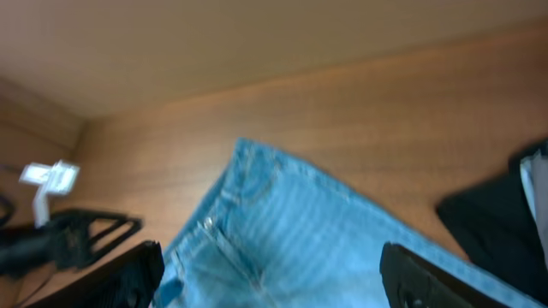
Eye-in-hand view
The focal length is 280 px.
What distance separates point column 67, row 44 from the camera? roughly 58.1 cm
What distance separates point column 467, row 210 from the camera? roughly 37.1 cm
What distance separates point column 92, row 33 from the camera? roughly 54.1 cm
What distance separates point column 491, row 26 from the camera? roughly 44.0 cm
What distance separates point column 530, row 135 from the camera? roughly 38.2 cm
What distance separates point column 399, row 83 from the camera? roughly 49.6 cm
